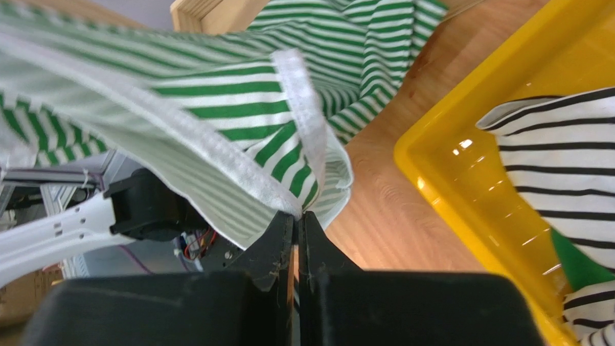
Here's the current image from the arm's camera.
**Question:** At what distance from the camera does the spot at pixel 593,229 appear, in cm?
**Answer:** About 22.1 cm

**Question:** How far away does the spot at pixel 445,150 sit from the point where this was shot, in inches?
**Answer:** About 13.0 in

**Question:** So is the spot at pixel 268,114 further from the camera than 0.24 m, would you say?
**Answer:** No

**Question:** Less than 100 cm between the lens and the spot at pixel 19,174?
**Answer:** Yes

